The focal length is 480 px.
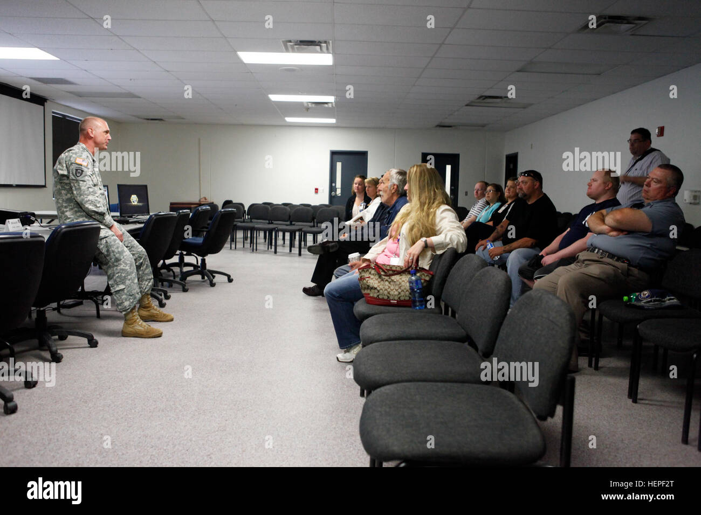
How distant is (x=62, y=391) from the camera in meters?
2.47

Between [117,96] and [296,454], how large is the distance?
8346mm

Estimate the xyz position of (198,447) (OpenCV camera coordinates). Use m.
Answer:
(-0.61, 0.76, 1.93)

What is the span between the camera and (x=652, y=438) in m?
2.10

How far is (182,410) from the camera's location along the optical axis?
89.7 inches

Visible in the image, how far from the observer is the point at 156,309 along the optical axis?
3881 mm

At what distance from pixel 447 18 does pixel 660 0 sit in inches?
65.7

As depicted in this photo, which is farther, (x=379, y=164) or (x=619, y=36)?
(x=379, y=164)

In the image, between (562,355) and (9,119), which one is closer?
(562,355)

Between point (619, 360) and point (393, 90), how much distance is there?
5441mm

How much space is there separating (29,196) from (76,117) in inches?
95.9

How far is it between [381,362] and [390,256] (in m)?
1.26

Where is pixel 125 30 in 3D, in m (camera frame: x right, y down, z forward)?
(-2.29, -2.31, 4.88)

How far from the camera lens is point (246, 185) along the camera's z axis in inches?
474

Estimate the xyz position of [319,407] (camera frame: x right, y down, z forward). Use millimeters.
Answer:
(-152, 737, 2352)

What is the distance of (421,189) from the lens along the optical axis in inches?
111

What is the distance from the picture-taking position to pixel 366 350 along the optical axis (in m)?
1.90

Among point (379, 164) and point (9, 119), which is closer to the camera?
point (9, 119)

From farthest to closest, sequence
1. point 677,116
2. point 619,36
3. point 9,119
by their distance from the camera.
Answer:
point 9,119 > point 677,116 > point 619,36

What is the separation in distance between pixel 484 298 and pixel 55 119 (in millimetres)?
10093

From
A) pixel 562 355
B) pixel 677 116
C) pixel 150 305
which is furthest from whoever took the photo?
pixel 677 116

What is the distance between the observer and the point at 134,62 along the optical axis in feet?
20.0

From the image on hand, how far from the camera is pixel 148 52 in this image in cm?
562
